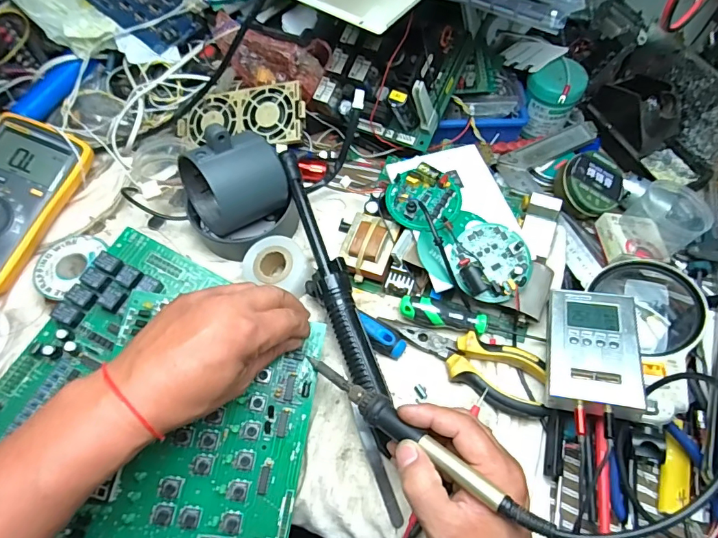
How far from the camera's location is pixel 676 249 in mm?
441

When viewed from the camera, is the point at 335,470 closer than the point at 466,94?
Yes

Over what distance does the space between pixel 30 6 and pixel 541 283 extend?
0.62 m

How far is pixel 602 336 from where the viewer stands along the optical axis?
0.36 metres

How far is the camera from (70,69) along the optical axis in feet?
1.76

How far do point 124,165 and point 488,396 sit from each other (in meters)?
0.45

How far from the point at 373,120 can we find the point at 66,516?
0.41 meters

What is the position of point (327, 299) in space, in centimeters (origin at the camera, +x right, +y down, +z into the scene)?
(-2.7, 2.7, 40.7)

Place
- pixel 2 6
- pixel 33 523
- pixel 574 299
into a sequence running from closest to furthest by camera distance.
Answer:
1. pixel 33 523
2. pixel 574 299
3. pixel 2 6

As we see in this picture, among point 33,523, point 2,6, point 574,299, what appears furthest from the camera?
point 2,6

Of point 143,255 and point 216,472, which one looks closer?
point 216,472

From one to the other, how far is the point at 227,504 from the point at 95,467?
11.8 cm

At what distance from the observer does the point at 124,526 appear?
0.34 metres

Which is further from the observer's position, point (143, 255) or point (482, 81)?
point (482, 81)

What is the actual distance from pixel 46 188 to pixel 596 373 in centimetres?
53.7

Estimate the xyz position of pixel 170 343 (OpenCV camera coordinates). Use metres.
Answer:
(-0.118, 0.047, 0.293)

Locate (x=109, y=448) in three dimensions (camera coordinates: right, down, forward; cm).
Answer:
(-14.1, 10.3, 26.6)

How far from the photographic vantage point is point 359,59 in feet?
1.52

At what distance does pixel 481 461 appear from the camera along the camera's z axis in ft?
0.96

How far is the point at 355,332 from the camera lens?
1.295 ft

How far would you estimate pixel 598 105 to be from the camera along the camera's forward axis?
0.53 meters

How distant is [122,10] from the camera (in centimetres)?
53.4

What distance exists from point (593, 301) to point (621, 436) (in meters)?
0.11
